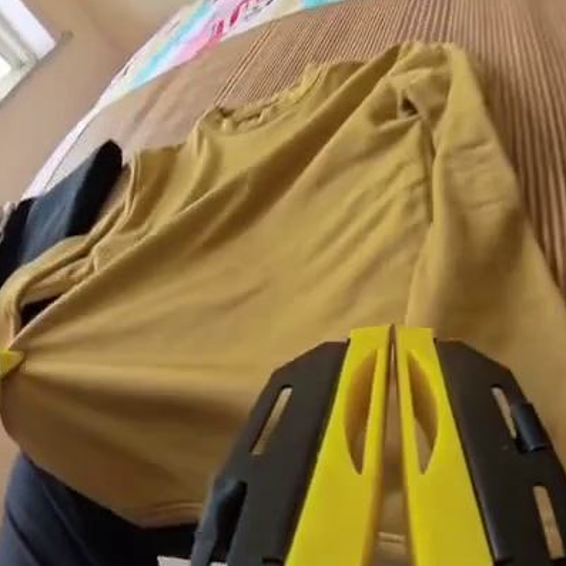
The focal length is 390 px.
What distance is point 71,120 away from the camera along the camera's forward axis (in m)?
1.855

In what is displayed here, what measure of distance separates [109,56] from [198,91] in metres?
1.593

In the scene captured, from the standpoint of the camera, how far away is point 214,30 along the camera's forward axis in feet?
3.685

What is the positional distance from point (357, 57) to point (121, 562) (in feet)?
2.651

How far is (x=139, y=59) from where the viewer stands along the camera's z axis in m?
1.526

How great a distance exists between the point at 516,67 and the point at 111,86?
155.8 cm

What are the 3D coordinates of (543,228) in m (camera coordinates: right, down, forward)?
(0.199, -0.049, 0.265)

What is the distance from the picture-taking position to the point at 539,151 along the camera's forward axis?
1.004 ft

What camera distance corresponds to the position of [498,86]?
0.381 m

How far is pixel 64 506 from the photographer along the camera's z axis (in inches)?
18.79

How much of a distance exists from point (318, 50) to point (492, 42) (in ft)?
1.022

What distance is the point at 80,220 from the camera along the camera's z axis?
704mm

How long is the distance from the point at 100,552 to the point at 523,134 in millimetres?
707

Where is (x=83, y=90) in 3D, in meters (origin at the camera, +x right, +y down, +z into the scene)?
(-1.064, -0.992, 1.876)

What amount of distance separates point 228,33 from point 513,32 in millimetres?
809

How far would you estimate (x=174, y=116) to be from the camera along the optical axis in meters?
0.802

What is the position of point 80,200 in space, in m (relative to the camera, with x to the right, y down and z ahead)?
(-0.381, -0.158, 0.713)

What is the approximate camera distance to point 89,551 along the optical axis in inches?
17.15
